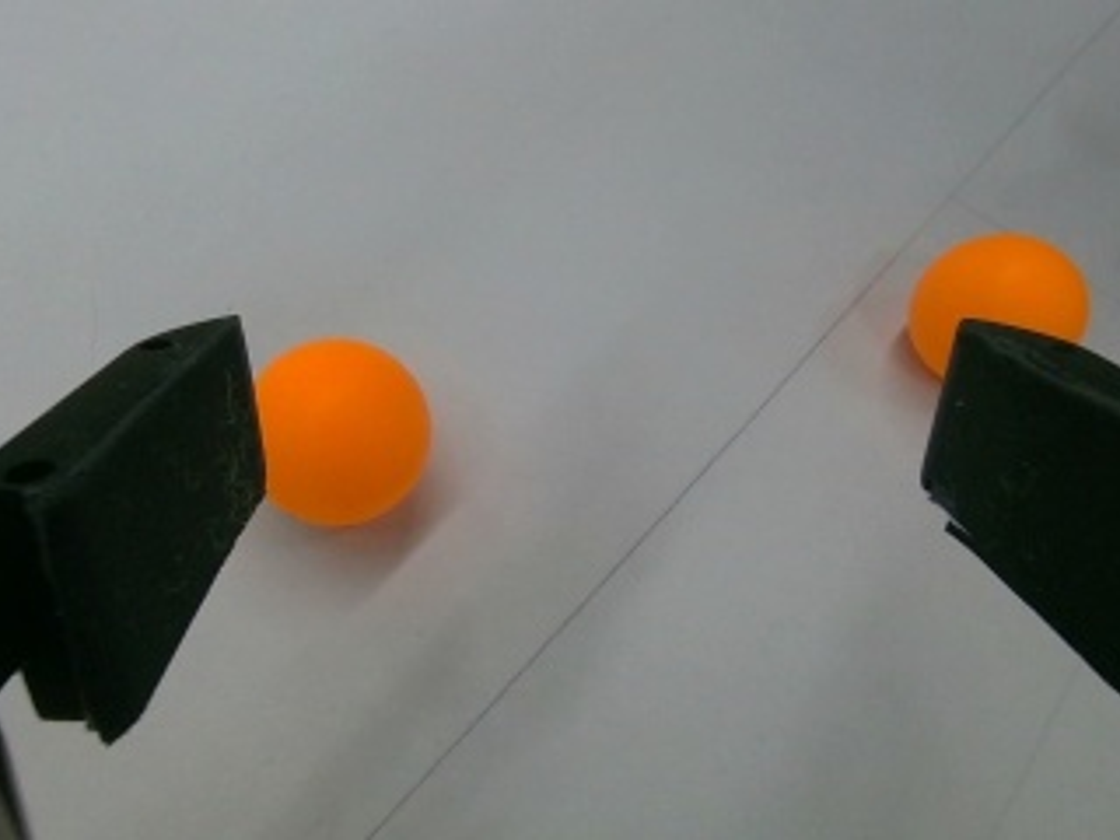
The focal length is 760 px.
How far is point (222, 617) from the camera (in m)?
0.163
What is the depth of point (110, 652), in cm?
6.7
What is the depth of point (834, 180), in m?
0.245
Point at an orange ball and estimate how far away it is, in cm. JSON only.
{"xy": [341, 404], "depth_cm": 15.1}
